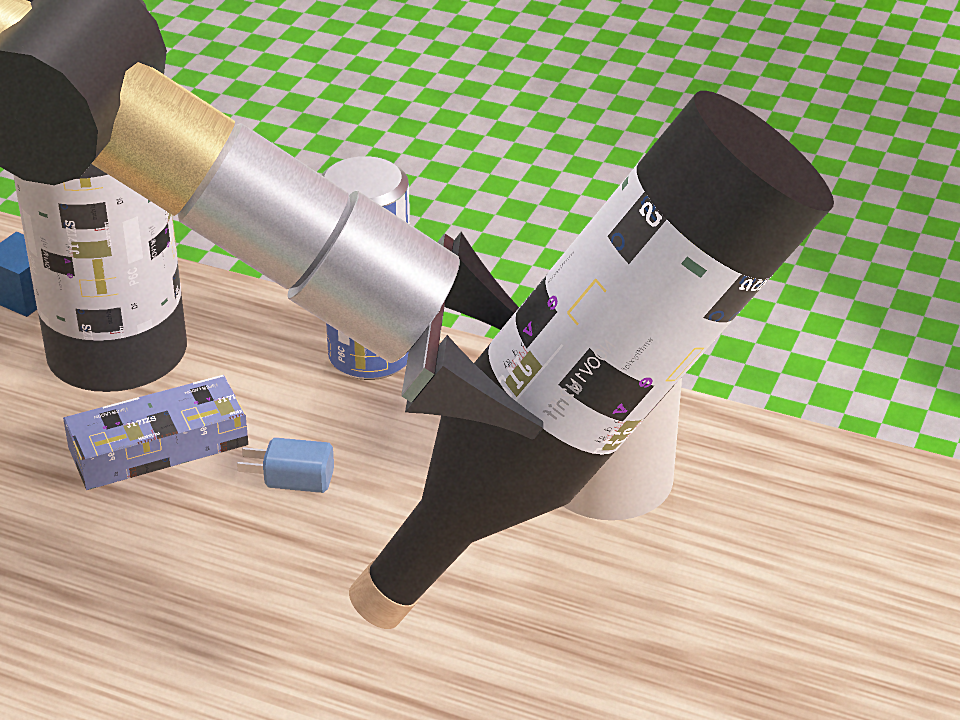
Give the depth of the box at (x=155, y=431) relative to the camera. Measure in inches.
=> Around 43.9 inches
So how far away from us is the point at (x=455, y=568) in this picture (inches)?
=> Around 41.8 inches
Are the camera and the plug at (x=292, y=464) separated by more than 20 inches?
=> Yes
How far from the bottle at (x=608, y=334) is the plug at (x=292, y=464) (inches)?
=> Around 12.6 inches
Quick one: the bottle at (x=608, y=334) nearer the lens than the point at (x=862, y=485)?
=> Yes
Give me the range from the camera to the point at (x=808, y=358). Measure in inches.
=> Around 99.7 inches
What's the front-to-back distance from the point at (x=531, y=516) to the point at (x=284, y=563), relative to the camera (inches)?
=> Around 6.9 inches
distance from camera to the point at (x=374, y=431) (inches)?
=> Around 45.4 inches
